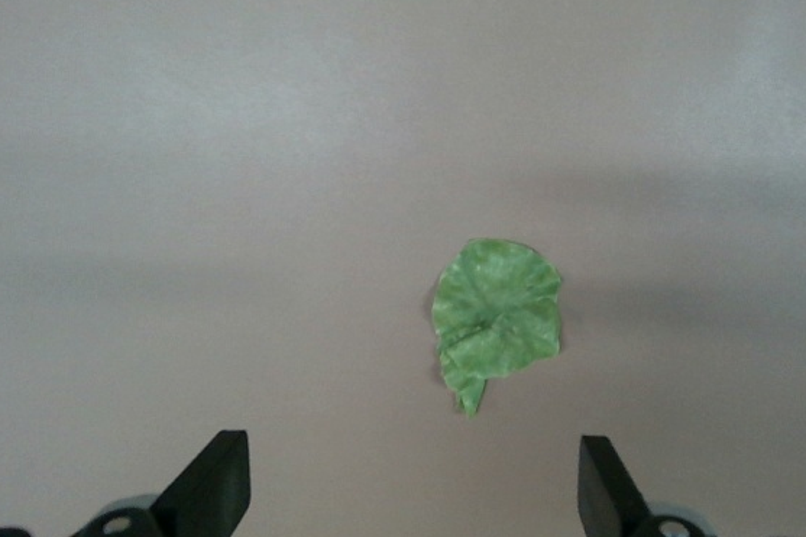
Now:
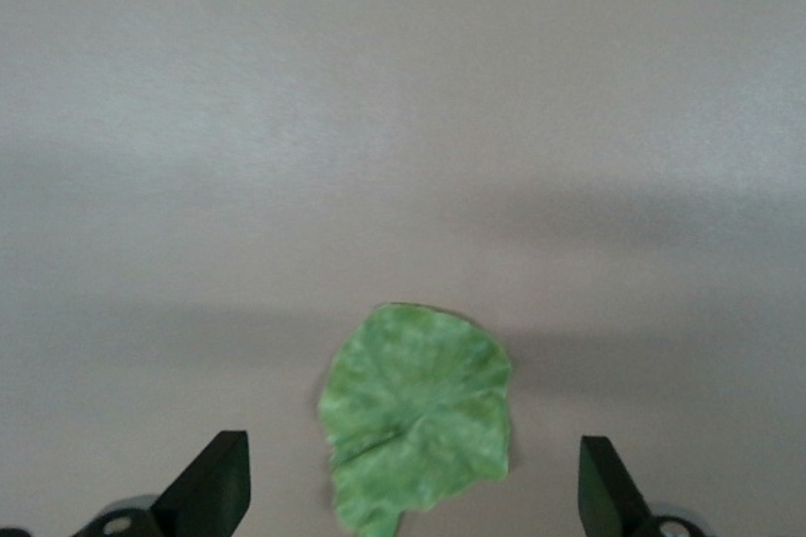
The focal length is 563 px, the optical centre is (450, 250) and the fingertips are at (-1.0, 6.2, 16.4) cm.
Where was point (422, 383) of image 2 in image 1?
[501, 291]
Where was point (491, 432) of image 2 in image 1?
[547, 323]
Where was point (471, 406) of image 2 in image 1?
[533, 306]
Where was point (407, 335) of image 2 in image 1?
[492, 258]
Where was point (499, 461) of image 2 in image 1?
[553, 343]
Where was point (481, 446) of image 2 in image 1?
[540, 333]
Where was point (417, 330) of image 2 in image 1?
[498, 255]
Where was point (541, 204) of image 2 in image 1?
[577, 170]
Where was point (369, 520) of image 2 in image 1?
[465, 385]
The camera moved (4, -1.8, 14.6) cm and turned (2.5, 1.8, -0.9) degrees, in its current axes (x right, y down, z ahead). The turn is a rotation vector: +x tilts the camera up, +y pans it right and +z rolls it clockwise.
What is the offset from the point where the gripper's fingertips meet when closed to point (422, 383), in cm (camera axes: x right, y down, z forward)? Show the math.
In image 1: (501, 291)
Lens distortion: small
Corrected for the turn = (501, 291) rotated by (-2.5, -1.8, 0.9) degrees = (483, 316)
Parallax in y = 316 - 383 = -67 px
Pixels from centre = 316 - 250 = 66 px
Depth = (focal length * move down - pixels from centre * move ahead) / parallax = (563 * (-1.8) - 66 * 14.6) / (-67) = (-1013.4 - 963.6) / (-67) = -1977 / (-67) = 29.5 cm
Right of the camera = (x - centre x) * depth / focal length = (422 - 450) * 29.5 / 563 = -1.5 cm
Down from the camera = (y - centre y) * depth / focal length = (383 - 250) * 29.5 / 563 = 7.0 cm
From the fingertips = (right, down, depth) - fingertips = (-1.5, 7.0, 29.5) - (-1.0, 6.2, 16.4) = (-0.5, 0.8, 13.1) cm
If I closed now, would that point be between the fingertips? no
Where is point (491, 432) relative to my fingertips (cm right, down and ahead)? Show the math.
In image 1: (547, 323)
Lens distortion: small
Corrected for the turn = (547, 323) rotated by (-2.5, -1.8, 0.9) degrees = (528, 349)
Parallax in y = 349 - 432 = -83 px
Pixels from centre = 349 - 250 = 99 px
Depth = (focal length * move down - pixels from centre * move ahead) / parallax = (563 * (-1.8) - 99 * 14.6) / (-83) = (-1013.4 - 1445.4) / (-83) = -2458.8 / (-83) = 29.6 cm
Right of the camera = (x - centre x) * depth / focal length = (491 - 450) * 29.6 / 563 = 2.2 cm
Down from the camera = (y - centre y) * depth / focal length = (432 - 250) * 29.6 / 563 = 9.6 cm
From the fingertips = (right, down, depth) - fingertips = (2.2, 9.6, 29.6) - (-1.0, 6.2, 16.4) = (3.2, 3.4, 13.2) cm
If I closed now, would that point be between the fingertips? no
